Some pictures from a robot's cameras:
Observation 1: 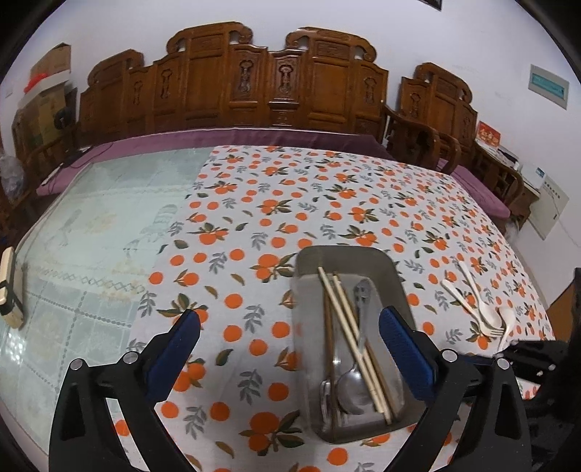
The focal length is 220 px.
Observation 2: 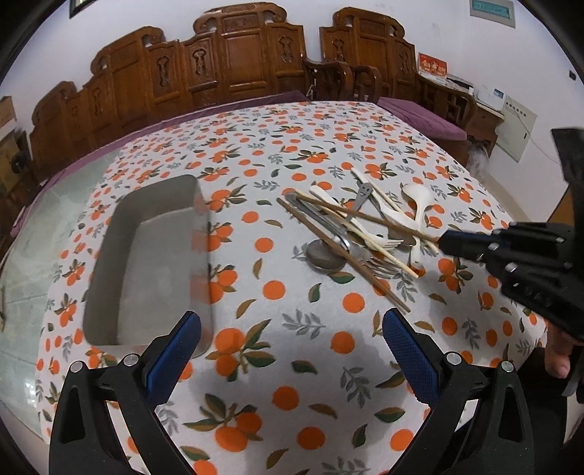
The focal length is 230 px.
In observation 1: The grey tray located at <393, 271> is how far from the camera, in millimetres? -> ~247 millimeters
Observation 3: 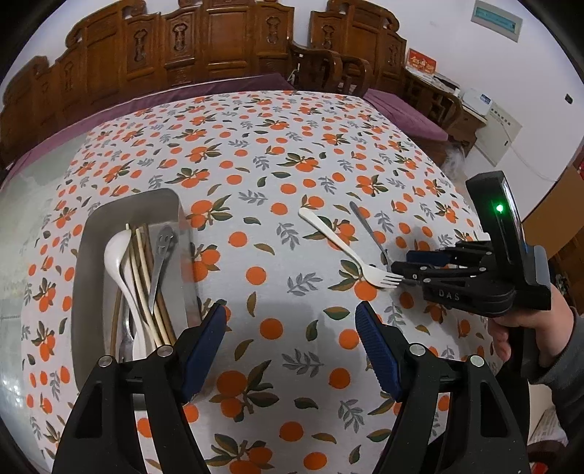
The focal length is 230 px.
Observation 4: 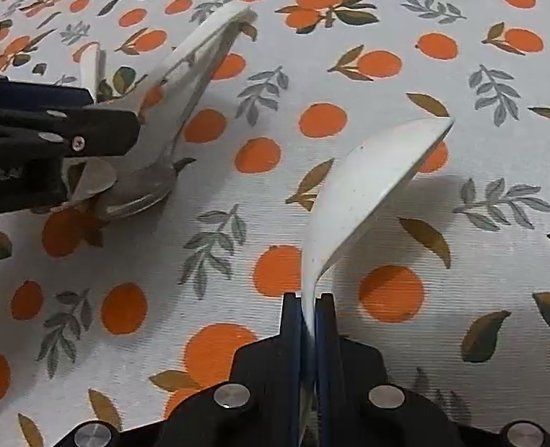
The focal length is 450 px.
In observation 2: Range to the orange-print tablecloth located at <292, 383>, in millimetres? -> ~158 millimeters
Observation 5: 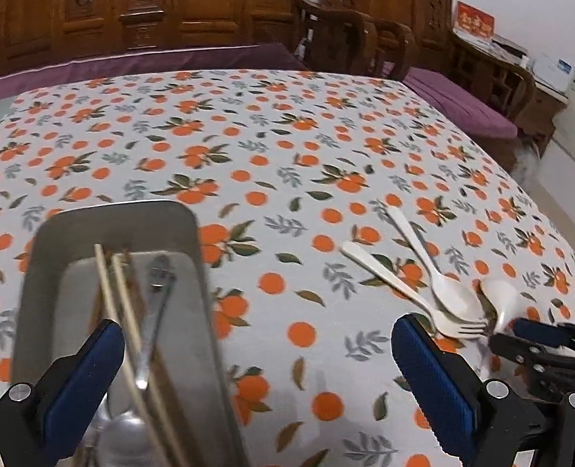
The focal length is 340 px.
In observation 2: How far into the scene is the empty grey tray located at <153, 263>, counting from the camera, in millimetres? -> ~230 millimeters
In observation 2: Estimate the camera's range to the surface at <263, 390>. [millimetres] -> ~154 millimeters
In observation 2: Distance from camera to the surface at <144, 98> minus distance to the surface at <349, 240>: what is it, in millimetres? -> ~618 millimeters
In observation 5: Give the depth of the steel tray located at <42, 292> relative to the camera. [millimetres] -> ~184 millimeters
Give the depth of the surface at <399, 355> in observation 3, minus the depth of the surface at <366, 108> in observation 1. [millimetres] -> -981 millimeters
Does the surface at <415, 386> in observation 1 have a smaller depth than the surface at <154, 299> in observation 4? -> yes
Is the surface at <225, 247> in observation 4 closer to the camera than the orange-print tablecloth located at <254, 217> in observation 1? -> yes
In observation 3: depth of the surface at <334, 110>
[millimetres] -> ~495 millimeters
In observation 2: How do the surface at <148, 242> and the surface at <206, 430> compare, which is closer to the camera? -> the surface at <206, 430>
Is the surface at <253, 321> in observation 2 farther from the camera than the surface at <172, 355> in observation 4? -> yes
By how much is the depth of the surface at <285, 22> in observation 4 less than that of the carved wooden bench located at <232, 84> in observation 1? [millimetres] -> 726 millimeters
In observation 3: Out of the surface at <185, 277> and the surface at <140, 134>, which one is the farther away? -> the surface at <140, 134>
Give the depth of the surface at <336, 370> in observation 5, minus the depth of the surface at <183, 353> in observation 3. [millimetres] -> 145 millimeters
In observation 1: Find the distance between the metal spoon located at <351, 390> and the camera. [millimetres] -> ~190 millimeters
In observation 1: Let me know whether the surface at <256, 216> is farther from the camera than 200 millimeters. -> yes
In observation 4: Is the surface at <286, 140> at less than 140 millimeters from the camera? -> no
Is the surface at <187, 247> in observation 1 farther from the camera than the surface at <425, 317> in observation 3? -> yes
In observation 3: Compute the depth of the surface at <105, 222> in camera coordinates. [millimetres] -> ~194 millimeters
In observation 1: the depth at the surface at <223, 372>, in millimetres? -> ~196 millimeters
